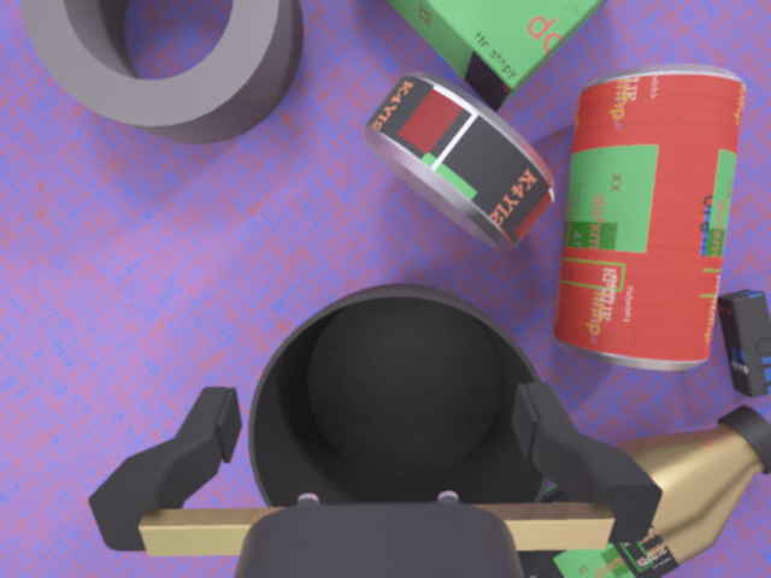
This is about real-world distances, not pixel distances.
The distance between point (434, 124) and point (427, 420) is 16.2 cm.
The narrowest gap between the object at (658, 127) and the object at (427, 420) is 2.1 cm.
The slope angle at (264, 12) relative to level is 0°.
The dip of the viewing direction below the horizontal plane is 83°.
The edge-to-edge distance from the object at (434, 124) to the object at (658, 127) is 1.1 cm.
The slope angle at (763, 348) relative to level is 0°.
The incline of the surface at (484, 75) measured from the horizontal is 90°.
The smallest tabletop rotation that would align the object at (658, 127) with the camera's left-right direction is 86°.
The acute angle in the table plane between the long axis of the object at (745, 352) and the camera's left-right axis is 75°.
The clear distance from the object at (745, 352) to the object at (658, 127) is 2.6 cm.
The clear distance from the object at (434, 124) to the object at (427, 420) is 2.6 cm.
